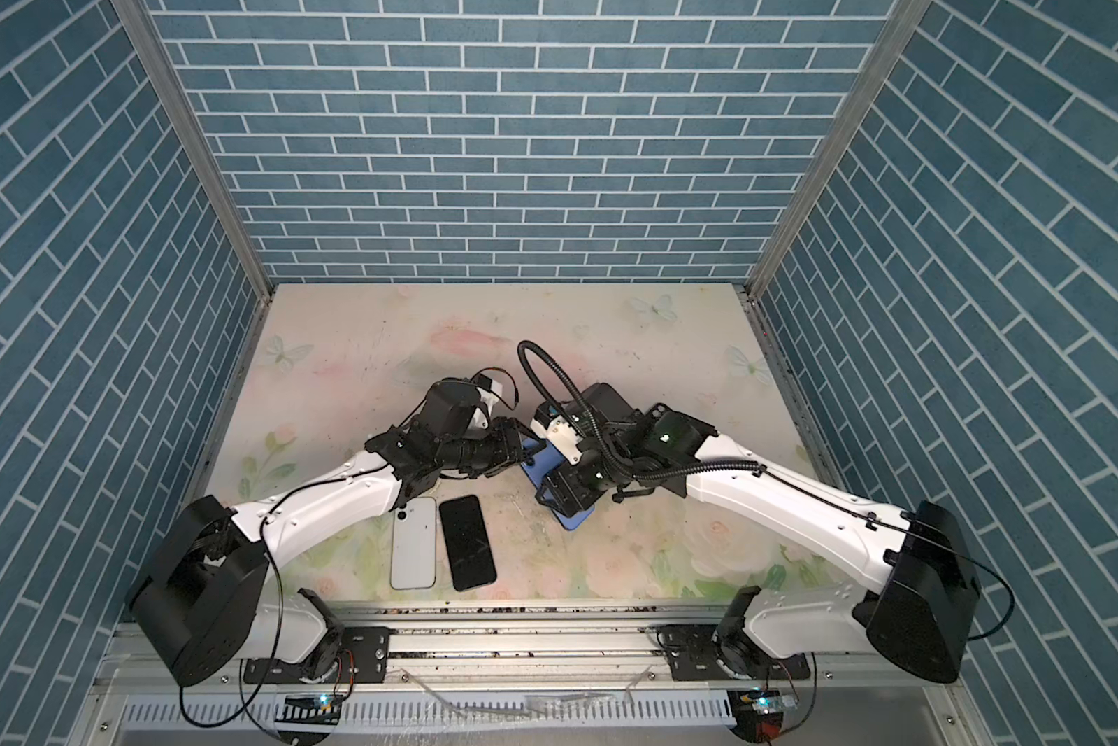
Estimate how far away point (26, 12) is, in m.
0.624
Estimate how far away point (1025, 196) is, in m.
0.646
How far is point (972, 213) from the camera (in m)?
0.711
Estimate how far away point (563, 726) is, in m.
0.703
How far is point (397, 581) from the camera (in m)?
0.821
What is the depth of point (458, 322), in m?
1.172
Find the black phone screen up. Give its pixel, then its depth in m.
(463, 521), 0.893 m
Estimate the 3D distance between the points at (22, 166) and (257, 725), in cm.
77.2
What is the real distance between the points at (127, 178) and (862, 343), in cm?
126.8
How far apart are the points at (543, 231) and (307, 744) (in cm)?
97.2
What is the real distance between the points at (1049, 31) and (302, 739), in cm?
129.6
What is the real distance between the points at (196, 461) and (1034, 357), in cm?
130.7
